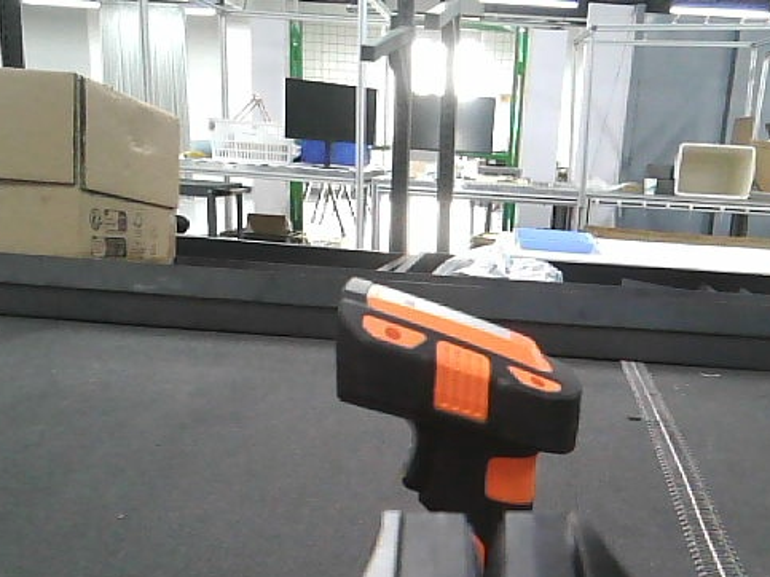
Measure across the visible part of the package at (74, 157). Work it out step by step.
Real size ≈ 21.3 cm
Opposite edges: (69, 256), (79, 76)
Size in pixels = sqrt((79 - 69)^2 + (256 - 76)^2) = 180 px
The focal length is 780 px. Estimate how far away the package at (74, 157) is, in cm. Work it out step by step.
Depth = focal length * real size / size in pixels = 780 * 21.3 / 180 = 92.3 cm
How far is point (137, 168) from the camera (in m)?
1.074
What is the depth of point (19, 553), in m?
0.447
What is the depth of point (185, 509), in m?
0.508
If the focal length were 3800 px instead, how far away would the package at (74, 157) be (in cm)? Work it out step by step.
Depth = focal length * real size / size in pixels = 3800 * 21.3 / 180 = 449.7 cm
